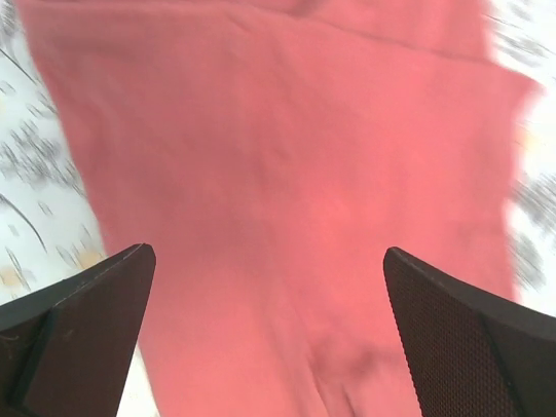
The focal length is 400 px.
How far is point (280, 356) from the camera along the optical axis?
0.252 metres

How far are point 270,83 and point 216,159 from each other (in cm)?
5.0

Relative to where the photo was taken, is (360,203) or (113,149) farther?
(360,203)

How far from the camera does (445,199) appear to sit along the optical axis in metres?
0.253

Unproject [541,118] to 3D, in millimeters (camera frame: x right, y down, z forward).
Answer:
(166, -57, 255)

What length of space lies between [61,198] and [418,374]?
18.7cm

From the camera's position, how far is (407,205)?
249 mm

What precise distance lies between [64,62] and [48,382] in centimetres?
16.7

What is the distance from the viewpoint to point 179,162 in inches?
8.50

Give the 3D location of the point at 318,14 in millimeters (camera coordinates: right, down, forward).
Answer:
(21, -104, 215)

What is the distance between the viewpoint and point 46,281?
21.4cm

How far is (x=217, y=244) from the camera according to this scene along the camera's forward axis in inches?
9.04

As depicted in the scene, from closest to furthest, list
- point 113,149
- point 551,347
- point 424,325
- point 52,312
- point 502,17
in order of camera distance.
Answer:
point 551,347, point 52,312, point 424,325, point 113,149, point 502,17

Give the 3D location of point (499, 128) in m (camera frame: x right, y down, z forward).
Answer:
(0.138, -0.049, 0.251)

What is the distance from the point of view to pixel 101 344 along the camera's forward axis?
10.5 centimetres

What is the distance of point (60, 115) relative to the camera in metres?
0.199

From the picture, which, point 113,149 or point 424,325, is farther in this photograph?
point 113,149

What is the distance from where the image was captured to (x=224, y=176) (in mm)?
222

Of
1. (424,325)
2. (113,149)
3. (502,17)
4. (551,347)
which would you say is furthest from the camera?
(502,17)

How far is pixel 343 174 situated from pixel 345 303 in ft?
0.268

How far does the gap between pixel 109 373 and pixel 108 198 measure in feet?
0.399

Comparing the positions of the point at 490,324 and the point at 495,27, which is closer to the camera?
the point at 490,324

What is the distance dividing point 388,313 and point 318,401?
74mm
